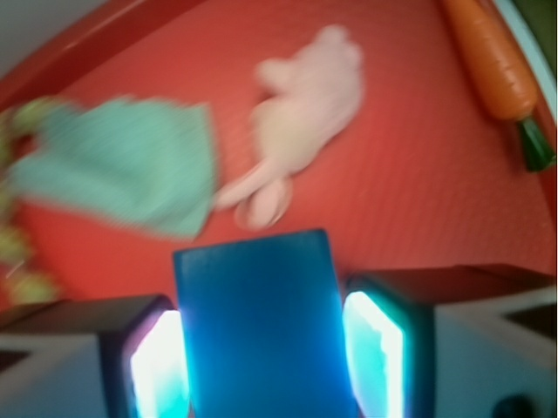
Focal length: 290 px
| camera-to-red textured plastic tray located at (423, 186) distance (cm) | 16 |
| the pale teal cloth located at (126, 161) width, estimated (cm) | 6 |
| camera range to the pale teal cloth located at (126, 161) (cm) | 13 |
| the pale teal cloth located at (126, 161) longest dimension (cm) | 8 |
